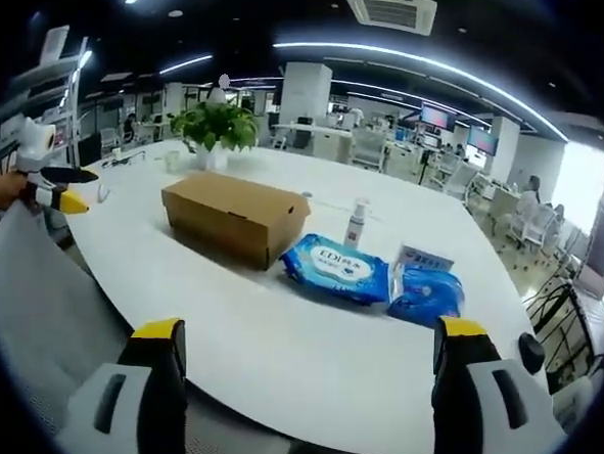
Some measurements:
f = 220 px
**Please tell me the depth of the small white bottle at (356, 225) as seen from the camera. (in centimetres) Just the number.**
39.4

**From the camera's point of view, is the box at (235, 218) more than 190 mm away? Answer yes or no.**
Yes

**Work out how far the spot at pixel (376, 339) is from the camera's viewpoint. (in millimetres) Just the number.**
264

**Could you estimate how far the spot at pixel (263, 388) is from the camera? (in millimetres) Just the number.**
193

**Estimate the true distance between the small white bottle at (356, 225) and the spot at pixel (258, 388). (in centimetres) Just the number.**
31.5

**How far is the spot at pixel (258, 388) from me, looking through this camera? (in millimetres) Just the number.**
192

